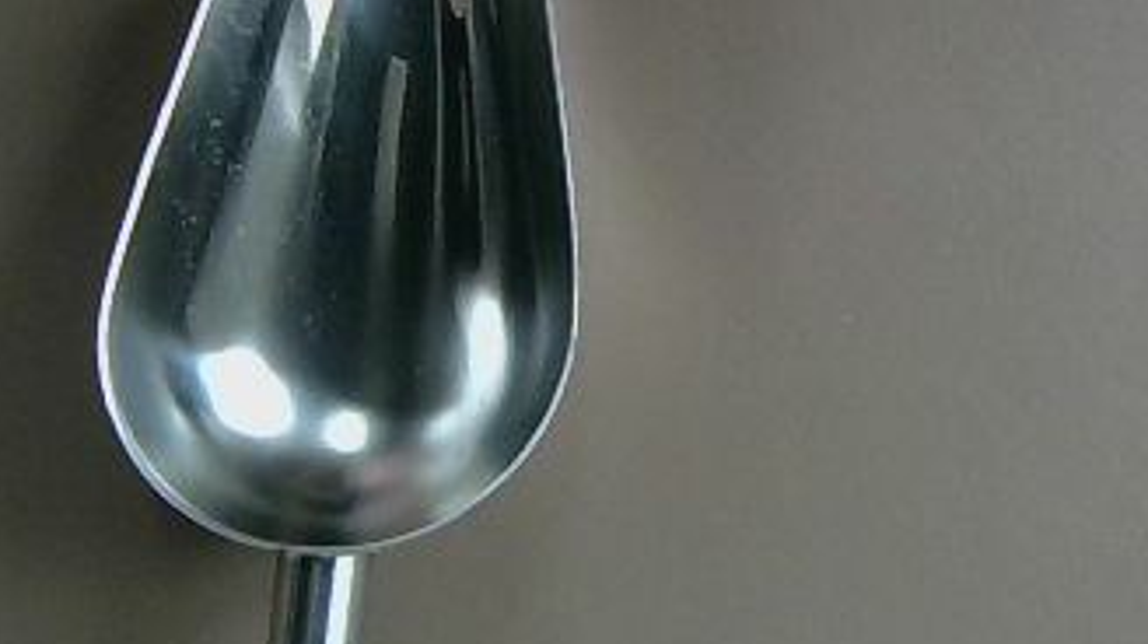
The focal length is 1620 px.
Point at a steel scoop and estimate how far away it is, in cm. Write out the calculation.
Location: (341, 257)
Opposite edges: (104, 392), (463, 512)
Size in the image = √((463 - 104)² + (512 - 392)²) = 379 px
Actual size ≈ 7.8 cm
Depth = focal length · actual size / size in the image = 1620 · 7.8 / 379 = 33.3 cm
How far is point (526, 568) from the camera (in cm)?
37.8
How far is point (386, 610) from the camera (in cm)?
37.7
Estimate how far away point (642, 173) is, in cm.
38.3
